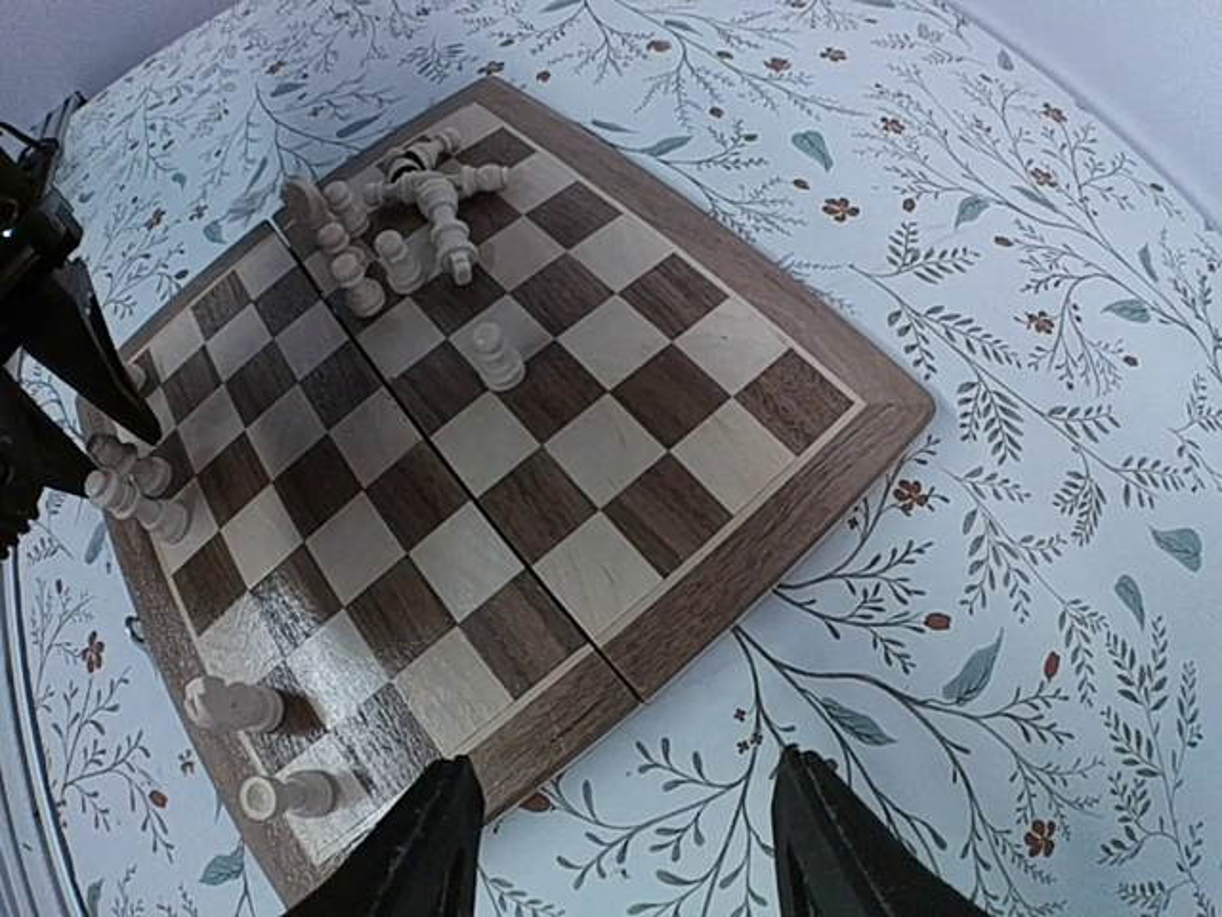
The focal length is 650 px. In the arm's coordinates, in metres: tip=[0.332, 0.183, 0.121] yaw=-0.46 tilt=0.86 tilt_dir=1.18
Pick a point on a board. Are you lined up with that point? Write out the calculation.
Board: pixel (464, 568)
Where the gripper would land if it went straight down: (654, 755)
Gap right in the image ~ -0.057 m
Gap up in the image ~ 0.060 m
Image right, in the arm's axes = (cos(yaw), sin(yaw)) = (cos(-0.46), sin(-0.46)) = (0.896, -0.444)
Image up, in the arm's axes = (-sin(yaw), cos(yaw)) = (0.444, 0.896)
Move = gap right * image right + gap up * image up = -0.057 * (0.896, -0.444) + 0.060 * (0.444, 0.896) = (-0.024, 0.079) m
Target = tip + move = (0.332, 0.183) + (-0.024, 0.079) = (0.308, 0.262) m
Length of the move = sqrt((-0.024)**2 + 0.079**2) = 0.083 m
Lined up (within 0.02 m)? 0.083 >= 0.02, so no
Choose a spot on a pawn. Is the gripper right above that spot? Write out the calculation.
Pawn: pixel (499, 362)
Where the gripper would land if it went straight down: (654, 755)
Gap right in the image ~ -0.049 m
Gap up in the image ~ 0.132 m
Image right, in the arm's axes = (cos(yaw), sin(yaw)) = (cos(-0.46), sin(-0.46)) = (0.896, -0.444)
Image up, in the arm's axes = (-sin(yaw), cos(yaw)) = (0.444, 0.896)
Move = gap right * image right + gap up * image up = -0.049 * (0.896, -0.444) + 0.132 * (0.444, 0.896) = (0.015, 0.140) m
Target = tip + move = (0.332, 0.183) + (0.015, 0.140) = (0.347, 0.323) m
Length of the move = sqrt(0.015**2 + 0.140**2) = 0.141 m
Lined up (within 0.02 m)? 0.141 >= 0.02, so no
